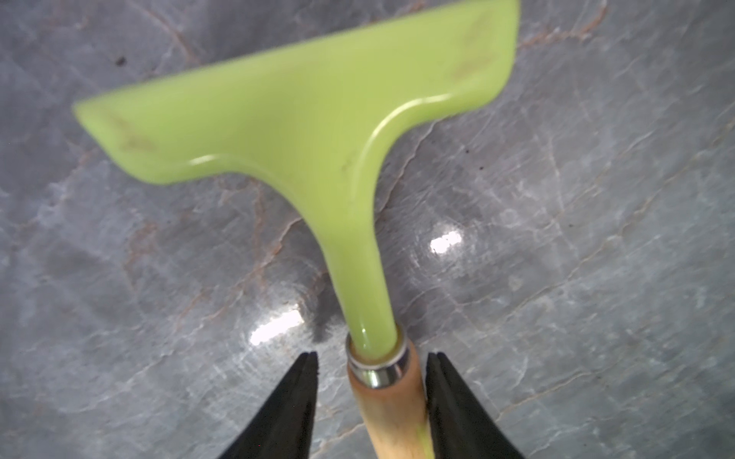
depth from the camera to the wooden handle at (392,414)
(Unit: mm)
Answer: 77
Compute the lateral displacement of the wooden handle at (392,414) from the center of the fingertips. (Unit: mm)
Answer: right by 6
